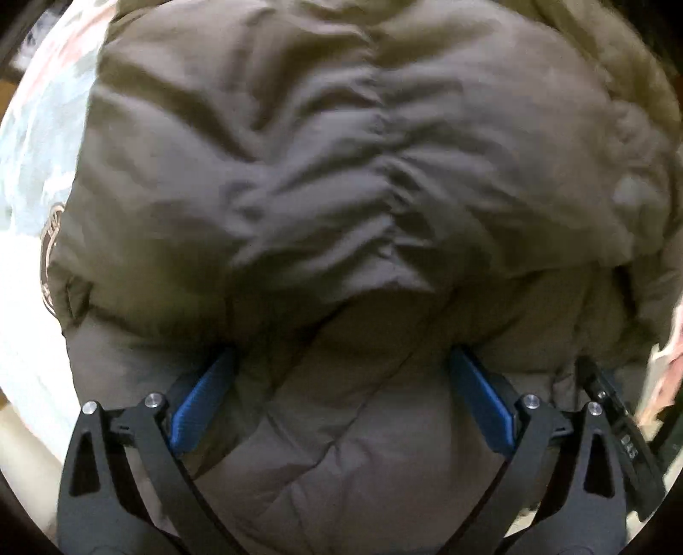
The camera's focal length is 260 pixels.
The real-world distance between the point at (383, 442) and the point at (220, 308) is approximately 10.4 cm.
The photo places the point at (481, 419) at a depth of 7.8 cm.
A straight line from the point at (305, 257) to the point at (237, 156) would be 5.0 cm long.
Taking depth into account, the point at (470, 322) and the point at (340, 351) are 6.5 cm apart.
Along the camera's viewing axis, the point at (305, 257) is 9.9 cm out.
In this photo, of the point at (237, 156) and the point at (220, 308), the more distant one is the point at (220, 308).
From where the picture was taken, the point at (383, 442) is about 11.3 cm away.
